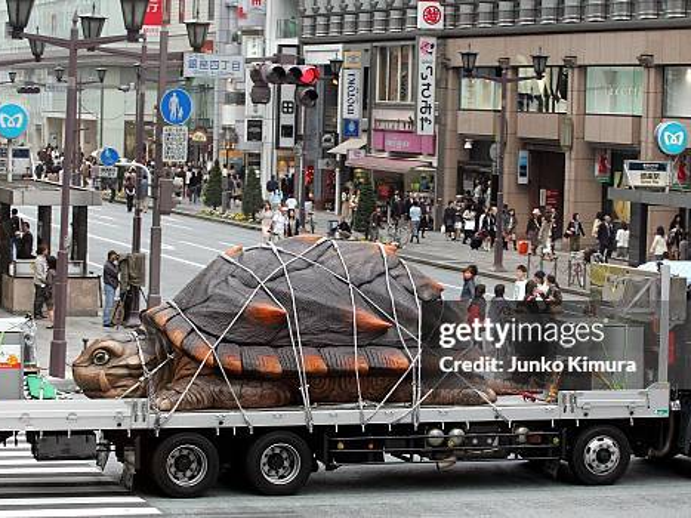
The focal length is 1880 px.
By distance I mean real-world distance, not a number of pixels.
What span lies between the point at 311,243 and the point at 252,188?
184 ft

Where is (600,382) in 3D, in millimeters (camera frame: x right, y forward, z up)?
(3077, 22759, -1494)

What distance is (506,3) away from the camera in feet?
235

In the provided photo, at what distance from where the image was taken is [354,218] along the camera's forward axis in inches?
2753

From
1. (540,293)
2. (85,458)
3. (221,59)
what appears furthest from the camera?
(221,59)

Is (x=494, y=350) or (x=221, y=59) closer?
(x=494, y=350)

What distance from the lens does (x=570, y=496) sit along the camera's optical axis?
874 inches

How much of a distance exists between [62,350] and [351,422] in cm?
1106

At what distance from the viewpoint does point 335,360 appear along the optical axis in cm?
2164

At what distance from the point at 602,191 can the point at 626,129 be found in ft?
12.4

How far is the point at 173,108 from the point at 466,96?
36.6 m

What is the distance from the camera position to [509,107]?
71.7m

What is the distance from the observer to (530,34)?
6983 cm

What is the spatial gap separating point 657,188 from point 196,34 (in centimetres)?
1399

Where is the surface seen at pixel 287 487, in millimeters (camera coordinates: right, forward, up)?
(-662, 21576, -2622)

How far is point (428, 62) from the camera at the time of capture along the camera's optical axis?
250 feet

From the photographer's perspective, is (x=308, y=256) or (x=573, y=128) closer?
(x=308, y=256)

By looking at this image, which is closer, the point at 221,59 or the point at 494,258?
the point at 221,59

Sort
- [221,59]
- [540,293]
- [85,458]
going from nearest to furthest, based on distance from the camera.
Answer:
1. [85,458]
2. [540,293]
3. [221,59]

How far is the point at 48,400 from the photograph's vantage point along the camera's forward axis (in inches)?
826

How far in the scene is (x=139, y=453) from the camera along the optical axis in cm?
2126

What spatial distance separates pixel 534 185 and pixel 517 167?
1.04 meters

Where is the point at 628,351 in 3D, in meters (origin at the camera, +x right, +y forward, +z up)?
(3.43, 22.85, -1.12)
